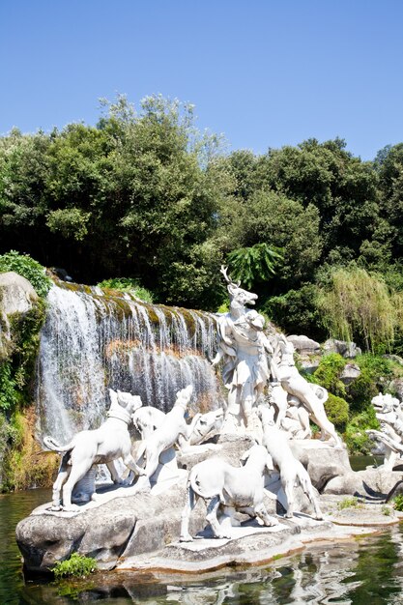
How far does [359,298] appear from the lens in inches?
1195

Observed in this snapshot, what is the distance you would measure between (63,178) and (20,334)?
13.0m

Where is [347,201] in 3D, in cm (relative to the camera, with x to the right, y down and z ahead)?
(795, -550, 3641)

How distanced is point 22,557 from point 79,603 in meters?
1.49

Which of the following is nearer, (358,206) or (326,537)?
(326,537)

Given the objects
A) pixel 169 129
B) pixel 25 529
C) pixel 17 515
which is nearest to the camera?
pixel 25 529

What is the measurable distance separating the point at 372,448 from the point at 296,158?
17.6m

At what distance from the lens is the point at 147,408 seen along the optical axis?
9250 mm

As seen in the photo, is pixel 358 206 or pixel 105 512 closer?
pixel 105 512

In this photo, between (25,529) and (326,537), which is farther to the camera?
(326,537)

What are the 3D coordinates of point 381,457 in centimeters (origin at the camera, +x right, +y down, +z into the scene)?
(610, 527, 2270)

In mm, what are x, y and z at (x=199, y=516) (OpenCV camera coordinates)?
(-23, 2546, 7953)

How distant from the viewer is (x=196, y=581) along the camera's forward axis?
6543 millimetres

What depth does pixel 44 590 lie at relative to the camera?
6.59 meters

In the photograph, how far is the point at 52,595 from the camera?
6.43 m

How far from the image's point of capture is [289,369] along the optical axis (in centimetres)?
1208

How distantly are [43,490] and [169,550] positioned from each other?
8773mm

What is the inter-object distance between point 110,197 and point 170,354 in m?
10.3

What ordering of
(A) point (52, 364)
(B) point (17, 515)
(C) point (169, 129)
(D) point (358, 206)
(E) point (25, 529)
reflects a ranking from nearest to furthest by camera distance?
1. (E) point (25, 529)
2. (B) point (17, 515)
3. (A) point (52, 364)
4. (C) point (169, 129)
5. (D) point (358, 206)

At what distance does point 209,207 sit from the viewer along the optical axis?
30.4m

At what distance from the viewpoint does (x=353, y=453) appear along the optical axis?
24.6m

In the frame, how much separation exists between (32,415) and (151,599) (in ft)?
39.3

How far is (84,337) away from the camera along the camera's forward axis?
19.4 m
